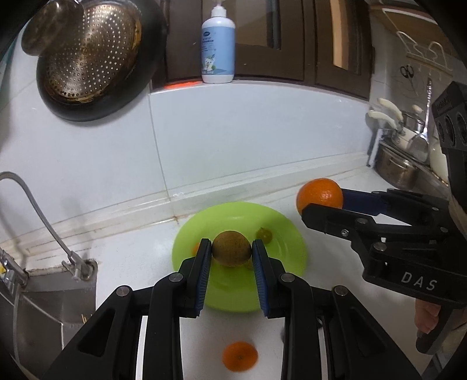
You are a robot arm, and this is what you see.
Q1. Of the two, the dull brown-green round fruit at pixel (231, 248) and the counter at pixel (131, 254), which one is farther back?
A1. counter

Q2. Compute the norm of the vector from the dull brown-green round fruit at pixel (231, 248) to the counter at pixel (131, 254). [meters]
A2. 0.260

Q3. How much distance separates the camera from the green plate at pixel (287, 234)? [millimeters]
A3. 299

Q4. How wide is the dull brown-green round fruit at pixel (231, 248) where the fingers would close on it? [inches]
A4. 1.0

